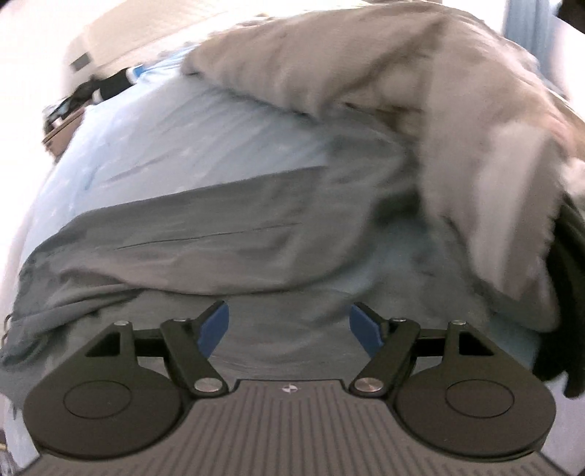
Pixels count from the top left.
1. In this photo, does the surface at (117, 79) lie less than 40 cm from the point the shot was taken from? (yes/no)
No.
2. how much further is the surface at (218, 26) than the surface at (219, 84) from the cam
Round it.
The extra depth of the surface at (218, 26) over the surface at (219, 84) is 50 cm.
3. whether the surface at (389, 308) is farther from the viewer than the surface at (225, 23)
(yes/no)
No.
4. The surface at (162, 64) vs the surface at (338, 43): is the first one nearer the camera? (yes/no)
No.
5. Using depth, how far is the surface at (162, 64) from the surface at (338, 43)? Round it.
The 3D distance between the surface at (162, 64) and the surface at (338, 43) comes to 133 cm.
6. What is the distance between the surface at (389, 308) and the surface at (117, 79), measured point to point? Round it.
The distance of the surface at (389, 308) from the surface at (117, 79) is about 161 cm.
